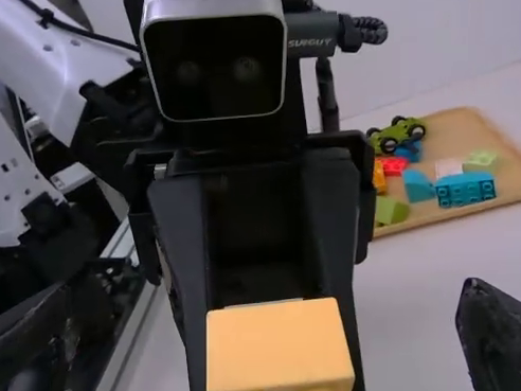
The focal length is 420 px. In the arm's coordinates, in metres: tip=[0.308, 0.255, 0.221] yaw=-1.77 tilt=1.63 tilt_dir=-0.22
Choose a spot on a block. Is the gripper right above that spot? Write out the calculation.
Block: pixel (280, 342)
Going straight down, the gripper lands at: (272, 310)
Offset right in the picture ≈ 0.000 m
Offset up in the picture ≈ -0.007 m
Picture right, in the arm's axes = (cos(yaw), sin(yaw)) = (cos(-1.77), sin(-1.77)) = (-0.198, -0.980)
Picture up, in the arm's axes = (-sin(yaw), cos(yaw)) = (0.980, -0.198)
Move = offset right * picture right + offset up * picture up = 0.000 * (-0.198, -0.980) + (-0.007) * (0.980, -0.198) = (-0.007, 0.001) m
Goal = tip + move = (0.308, 0.255) + (-0.007, 0.001) = (0.301, 0.256) m
Length of the move = sqrt((-0.007)^2 + 0.001^2) = 0.007 m
Lined up (within 0.02 m)? 0.007 < 0.02, so yes
